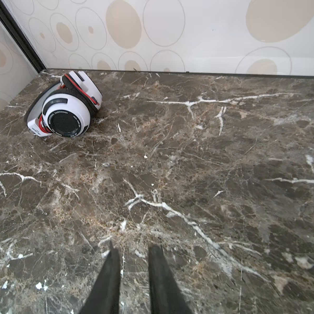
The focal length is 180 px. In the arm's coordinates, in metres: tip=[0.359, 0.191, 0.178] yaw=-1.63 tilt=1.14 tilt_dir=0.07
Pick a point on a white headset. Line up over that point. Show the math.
White headset: at (66, 109)
Going straight down, the gripper lands at: (169, 280)
Offset right in the picture: about -0.160 m
Offset up in the picture: about 0.261 m
Picture right, in the arm's axes = (cos(yaw), sin(yaw)) = (cos(-1.63), sin(-1.63)) = (-0.059, -0.998)
Picture up, in the arm's axes = (-sin(yaw), cos(yaw)) = (0.998, -0.059)
Move = offset right * picture right + offset up * picture up = -0.160 * (-0.059, -0.998) + 0.261 * (0.998, -0.059) = (0.270, 0.144) m
Target = tip + move = (0.359, 0.191) + (0.270, 0.144) = (0.629, 0.335) m
Length of the move = sqrt(0.270^2 + 0.144^2) = 0.306 m
Lined up already (within 0.02 m)? 0.306 >= 0.02, so no
